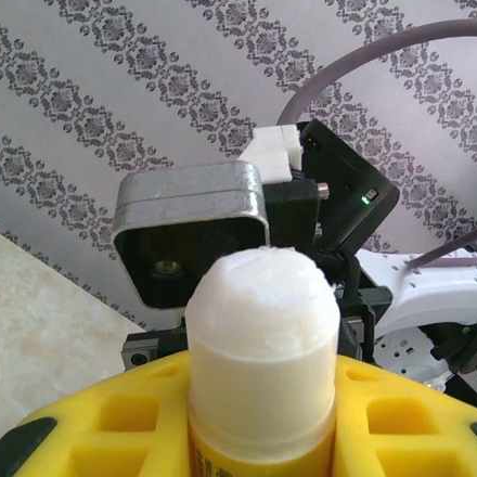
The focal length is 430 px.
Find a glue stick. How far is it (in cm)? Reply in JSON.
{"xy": [261, 311], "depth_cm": 5.7}
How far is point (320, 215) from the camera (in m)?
0.213
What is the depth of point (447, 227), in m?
0.762
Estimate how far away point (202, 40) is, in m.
0.629
